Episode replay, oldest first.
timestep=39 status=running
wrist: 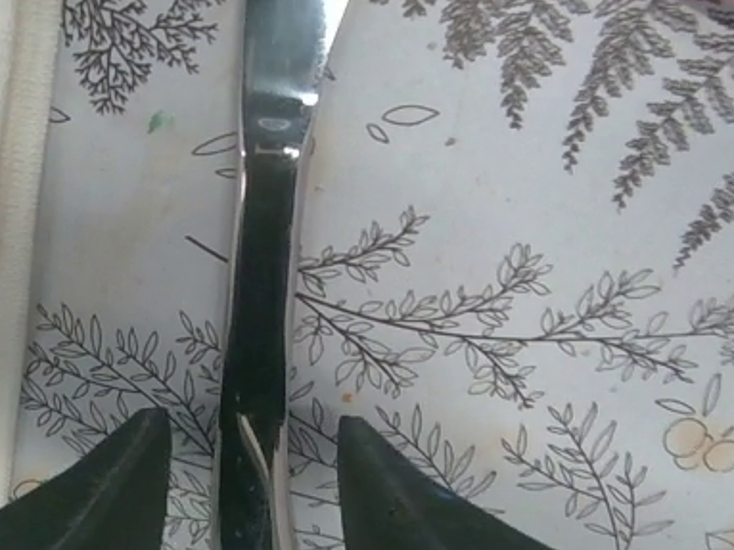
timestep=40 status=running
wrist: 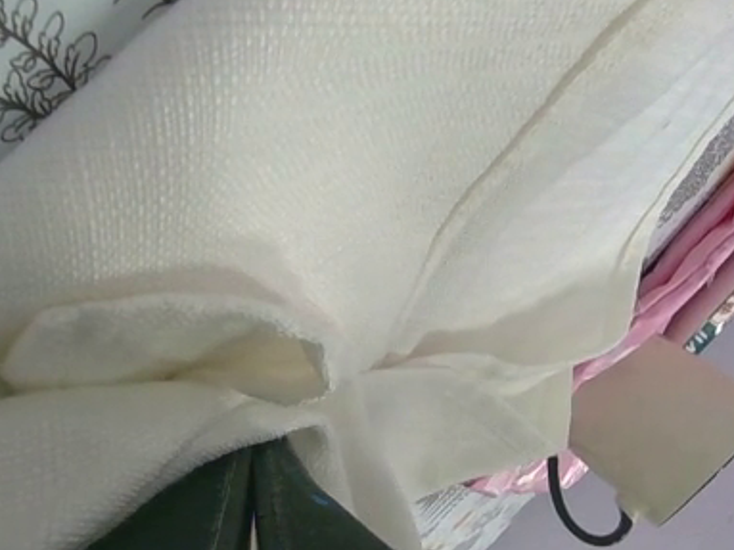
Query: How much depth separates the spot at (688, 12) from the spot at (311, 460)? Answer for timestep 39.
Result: Roughly 22 millimetres.
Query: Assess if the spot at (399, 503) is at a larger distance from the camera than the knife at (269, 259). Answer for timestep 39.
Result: No.
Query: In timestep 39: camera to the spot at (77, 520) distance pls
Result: I'd say 84 millimetres.
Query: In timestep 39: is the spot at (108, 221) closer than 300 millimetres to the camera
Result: Yes.
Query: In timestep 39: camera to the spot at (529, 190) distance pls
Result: Approximately 144 millimetres.
